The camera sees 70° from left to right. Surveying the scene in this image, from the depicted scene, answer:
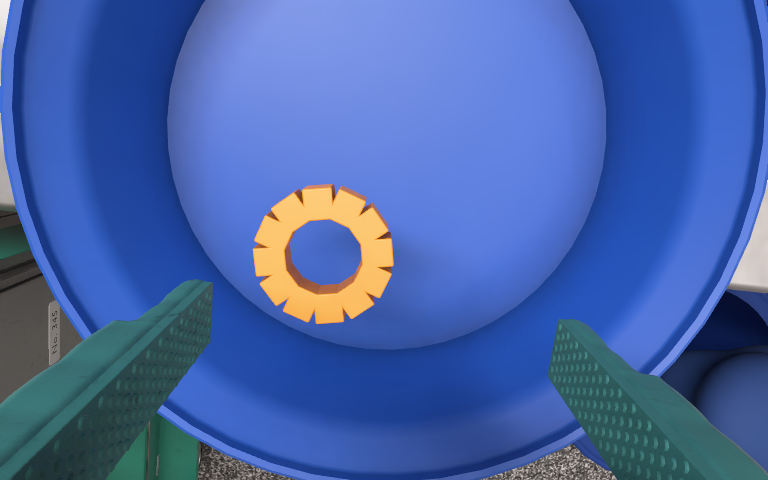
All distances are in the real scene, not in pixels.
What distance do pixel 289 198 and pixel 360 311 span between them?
2.66 inches

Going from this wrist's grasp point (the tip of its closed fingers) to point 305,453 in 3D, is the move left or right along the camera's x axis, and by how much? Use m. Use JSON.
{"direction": "left", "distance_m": 0.048}

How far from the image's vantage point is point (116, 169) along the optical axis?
0.332 metres

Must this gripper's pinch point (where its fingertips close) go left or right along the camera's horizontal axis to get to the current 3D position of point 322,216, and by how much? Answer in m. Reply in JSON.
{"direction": "left", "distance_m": 0.030}

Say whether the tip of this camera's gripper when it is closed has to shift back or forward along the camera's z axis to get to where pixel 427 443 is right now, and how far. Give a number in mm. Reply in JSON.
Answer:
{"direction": "forward", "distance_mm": 132}

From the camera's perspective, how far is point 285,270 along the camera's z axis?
0.899 ft

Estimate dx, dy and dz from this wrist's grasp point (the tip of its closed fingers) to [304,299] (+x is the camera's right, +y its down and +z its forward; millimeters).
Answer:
(-41, -4, 72)

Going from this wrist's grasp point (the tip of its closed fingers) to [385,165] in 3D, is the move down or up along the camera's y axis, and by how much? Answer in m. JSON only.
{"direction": "up", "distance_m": 0.087}

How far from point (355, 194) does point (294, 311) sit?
2.66 inches

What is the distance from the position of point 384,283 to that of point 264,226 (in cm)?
6.6

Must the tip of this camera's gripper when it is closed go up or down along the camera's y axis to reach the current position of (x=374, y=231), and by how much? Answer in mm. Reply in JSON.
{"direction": "up", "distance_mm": 38}

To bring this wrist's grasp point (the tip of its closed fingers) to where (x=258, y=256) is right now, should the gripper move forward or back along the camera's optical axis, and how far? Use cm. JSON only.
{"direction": "forward", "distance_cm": 6.7}

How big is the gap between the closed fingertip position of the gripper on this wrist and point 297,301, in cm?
8.4

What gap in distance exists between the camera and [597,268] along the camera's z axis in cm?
36.8

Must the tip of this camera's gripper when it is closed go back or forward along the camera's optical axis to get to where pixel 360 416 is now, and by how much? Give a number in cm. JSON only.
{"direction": "forward", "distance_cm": 14.6}

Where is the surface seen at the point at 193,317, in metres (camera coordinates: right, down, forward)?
(-0.063, 0.026, 0.181)

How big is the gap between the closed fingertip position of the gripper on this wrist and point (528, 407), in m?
0.173

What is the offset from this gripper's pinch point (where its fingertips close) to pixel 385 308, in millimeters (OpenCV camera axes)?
(1, 17, 202)

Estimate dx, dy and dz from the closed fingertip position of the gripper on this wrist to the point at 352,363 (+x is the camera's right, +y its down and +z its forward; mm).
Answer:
(-23, 56, 190)

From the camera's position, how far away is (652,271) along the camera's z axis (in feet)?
1.075
